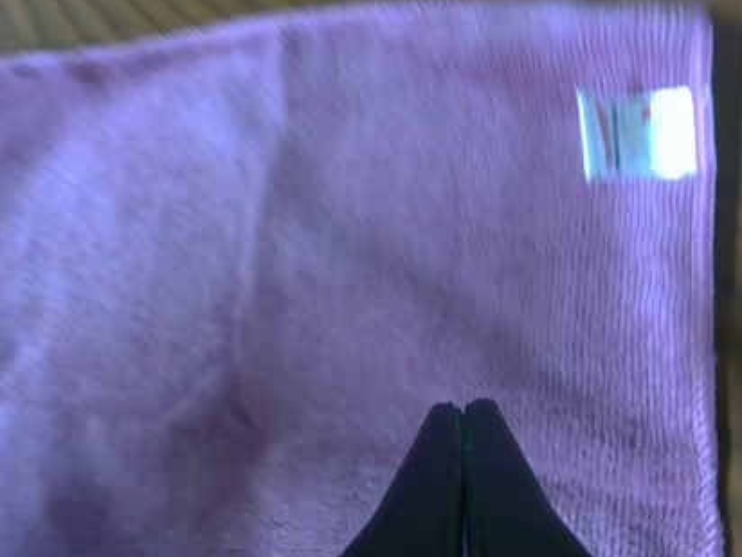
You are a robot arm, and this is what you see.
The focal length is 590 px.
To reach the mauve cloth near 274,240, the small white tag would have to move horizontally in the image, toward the left.
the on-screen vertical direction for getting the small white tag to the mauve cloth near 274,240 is down
